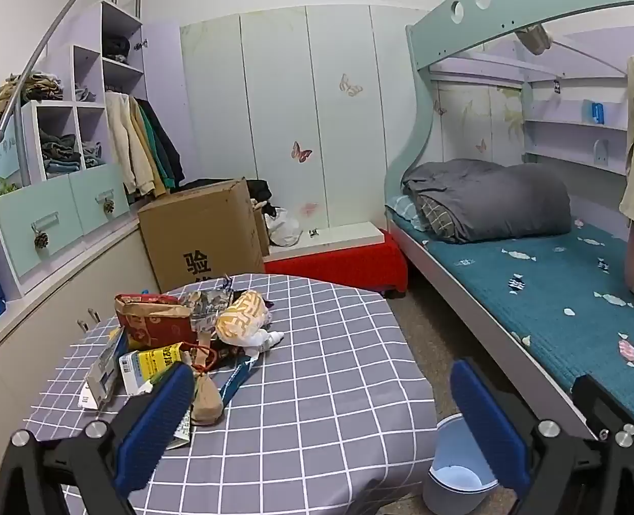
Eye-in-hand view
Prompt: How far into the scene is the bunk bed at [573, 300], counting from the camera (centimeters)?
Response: 78.5 centimeters.

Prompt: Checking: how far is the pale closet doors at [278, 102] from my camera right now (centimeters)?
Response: 168.1 centimeters.

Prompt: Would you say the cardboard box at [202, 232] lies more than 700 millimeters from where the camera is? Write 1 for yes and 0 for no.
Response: 1

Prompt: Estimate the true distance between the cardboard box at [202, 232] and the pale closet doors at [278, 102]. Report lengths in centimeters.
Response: 97.6 centimeters.

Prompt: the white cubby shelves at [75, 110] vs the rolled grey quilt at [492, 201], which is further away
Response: The rolled grey quilt.

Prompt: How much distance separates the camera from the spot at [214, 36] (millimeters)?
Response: 1473 millimeters.

